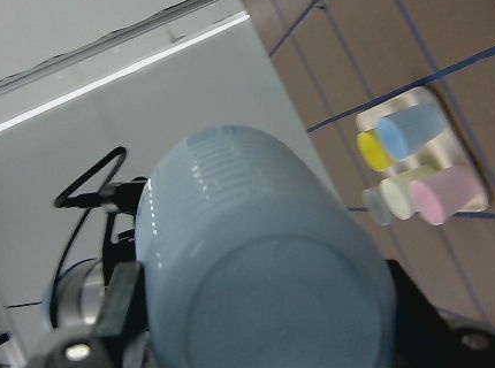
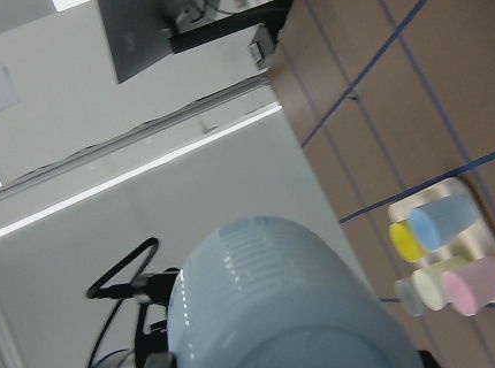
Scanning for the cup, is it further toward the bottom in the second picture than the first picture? yes
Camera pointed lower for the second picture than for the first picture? no
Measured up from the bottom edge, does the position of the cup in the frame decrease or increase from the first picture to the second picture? decrease
